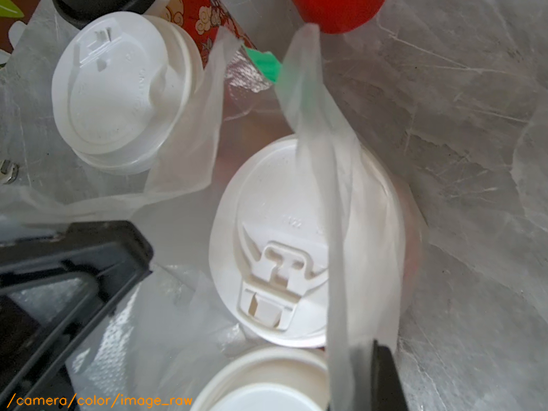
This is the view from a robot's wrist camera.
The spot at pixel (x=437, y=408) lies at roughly 280 mm from the camera.
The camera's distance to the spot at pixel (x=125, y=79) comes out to 209 mm.
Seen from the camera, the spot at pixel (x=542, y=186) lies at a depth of 255 mm.
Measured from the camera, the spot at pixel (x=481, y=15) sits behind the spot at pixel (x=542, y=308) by 39 mm.
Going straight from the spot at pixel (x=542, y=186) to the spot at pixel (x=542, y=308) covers 92 mm.
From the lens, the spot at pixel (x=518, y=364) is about 255 mm away.
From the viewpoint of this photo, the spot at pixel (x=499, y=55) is 278 mm away.
